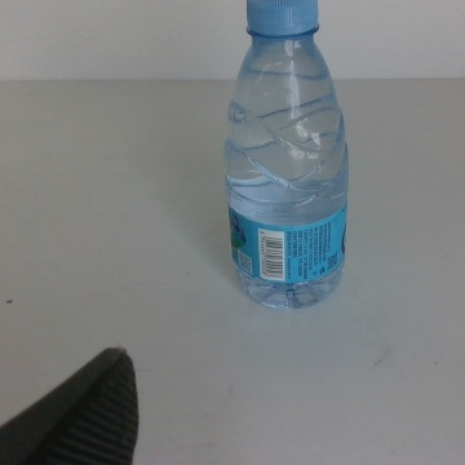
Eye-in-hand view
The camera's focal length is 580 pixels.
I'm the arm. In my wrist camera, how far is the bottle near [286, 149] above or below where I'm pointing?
up 0.6 inches
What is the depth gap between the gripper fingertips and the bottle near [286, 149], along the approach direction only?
6.6 inches
